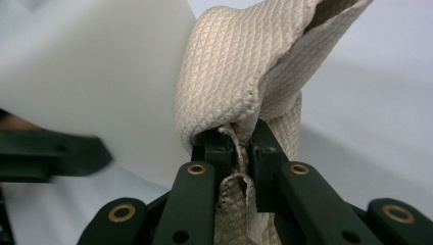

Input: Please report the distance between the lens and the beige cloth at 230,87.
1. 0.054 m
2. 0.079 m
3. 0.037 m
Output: 2
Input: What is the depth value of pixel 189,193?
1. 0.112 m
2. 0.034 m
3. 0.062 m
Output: 3
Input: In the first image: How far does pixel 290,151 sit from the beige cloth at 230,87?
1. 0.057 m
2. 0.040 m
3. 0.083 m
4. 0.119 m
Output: 1
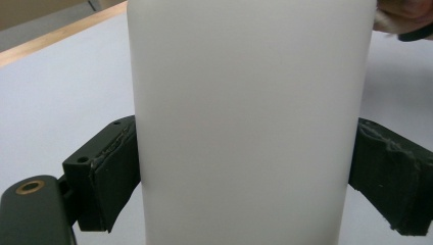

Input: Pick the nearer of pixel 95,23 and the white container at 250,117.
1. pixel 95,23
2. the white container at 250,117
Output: 2
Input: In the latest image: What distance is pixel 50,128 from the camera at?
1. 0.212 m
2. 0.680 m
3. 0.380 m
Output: 1
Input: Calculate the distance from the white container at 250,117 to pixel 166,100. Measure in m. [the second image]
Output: 0.024 m
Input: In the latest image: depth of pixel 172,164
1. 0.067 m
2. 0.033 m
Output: 1
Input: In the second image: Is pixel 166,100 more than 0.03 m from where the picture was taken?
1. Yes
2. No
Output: 1
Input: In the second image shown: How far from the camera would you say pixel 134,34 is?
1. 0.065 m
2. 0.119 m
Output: 1
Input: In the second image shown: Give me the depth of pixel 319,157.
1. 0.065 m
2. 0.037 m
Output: 1
